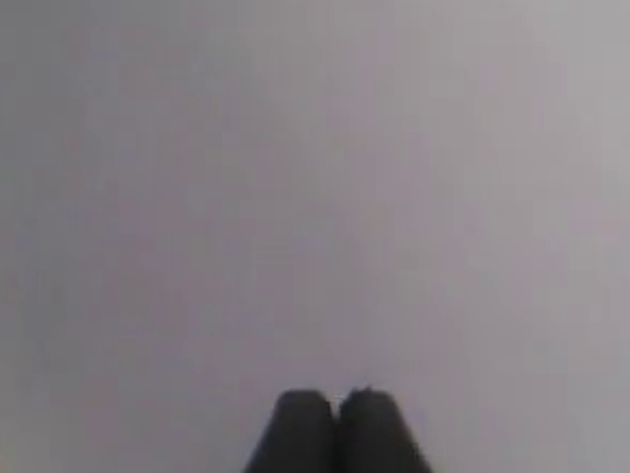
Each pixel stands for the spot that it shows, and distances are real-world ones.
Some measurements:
From the spot at (320, 102) to the spot at (372, 312) it is 37 mm.
The segment joining the spot at (400, 89) and the spot at (605, 396) has a length of 75 mm.
The estimated depth of the spot at (400, 89) from the camera is 183 mm.
From where the picture was taken, the spot at (320, 102) is about 175 mm away.
The straight-line distance between the spot at (251, 204) and the spot at (52, 288) is 34 mm.
The camera sees the spot at (52, 288) at a depth of 153 mm.
Of the spot at (605, 396) and the spot at (372, 312), the one in front from the camera's view is the spot at (372, 312).
The camera sees the spot at (251, 204) at a depth of 168 mm.
